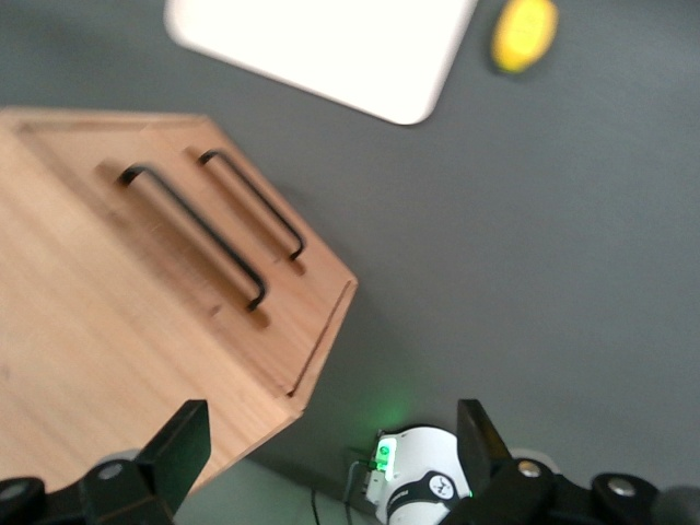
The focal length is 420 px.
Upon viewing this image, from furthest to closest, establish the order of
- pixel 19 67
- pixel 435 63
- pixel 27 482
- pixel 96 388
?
pixel 19 67, pixel 435 63, pixel 96 388, pixel 27 482

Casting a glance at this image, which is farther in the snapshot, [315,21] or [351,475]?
[351,475]

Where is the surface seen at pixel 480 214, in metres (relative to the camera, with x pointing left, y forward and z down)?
(-0.180, 0.603, -0.069)

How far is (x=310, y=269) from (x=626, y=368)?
50.8 centimetres

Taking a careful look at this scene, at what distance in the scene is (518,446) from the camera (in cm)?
72.5

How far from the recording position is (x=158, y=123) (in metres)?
0.510

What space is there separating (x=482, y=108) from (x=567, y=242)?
222mm

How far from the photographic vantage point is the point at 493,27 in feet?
1.710

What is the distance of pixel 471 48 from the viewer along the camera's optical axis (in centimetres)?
53.3

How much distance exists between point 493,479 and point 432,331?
595 mm

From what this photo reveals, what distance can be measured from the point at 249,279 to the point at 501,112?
393 millimetres

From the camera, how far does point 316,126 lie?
600 mm

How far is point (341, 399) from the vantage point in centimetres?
75.6

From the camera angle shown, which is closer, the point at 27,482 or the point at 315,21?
the point at 27,482

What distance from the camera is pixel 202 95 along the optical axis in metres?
0.613

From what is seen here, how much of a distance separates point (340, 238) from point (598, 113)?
0.387 metres

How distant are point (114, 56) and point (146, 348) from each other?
498 mm

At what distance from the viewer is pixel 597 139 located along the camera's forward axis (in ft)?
1.784

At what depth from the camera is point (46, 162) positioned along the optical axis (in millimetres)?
330

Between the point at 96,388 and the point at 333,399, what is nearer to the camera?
the point at 96,388

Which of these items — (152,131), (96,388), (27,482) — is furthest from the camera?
(152,131)

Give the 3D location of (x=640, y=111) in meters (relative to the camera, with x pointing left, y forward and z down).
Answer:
(-0.359, 0.524, -0.191)

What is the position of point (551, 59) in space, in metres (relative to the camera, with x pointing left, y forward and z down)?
(-0.246, 0.522, -0.255)
